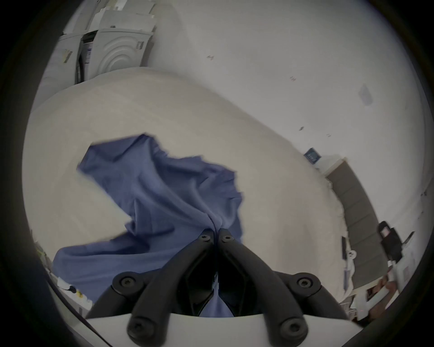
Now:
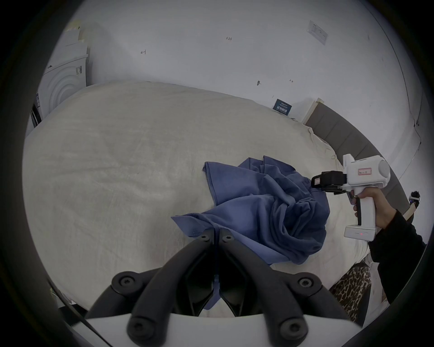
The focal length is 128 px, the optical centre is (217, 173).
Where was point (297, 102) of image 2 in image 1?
[327, 155]
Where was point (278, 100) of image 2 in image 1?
[311, 149]
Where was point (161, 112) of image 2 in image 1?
[231, 141]
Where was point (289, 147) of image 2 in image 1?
[314, 203]
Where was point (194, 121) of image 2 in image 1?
[257, 163]
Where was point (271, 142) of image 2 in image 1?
[303, 197]
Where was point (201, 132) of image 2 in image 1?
[263, 177]
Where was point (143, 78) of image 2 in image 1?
[201, 83]
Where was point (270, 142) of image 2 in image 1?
[303, 196]
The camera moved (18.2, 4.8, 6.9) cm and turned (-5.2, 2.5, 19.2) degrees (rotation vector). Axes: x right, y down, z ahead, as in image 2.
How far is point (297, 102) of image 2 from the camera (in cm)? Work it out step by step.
Same point in image 1: (327, 155)
Lens distortion: too large to triangulate
Estimated depth ≈ 93.9 cm
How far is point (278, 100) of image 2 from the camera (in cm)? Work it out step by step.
Same point in image 1: (311, 149)
Lens distortion: too large to triangulate
Estimated depth ≈ 95.0 cm
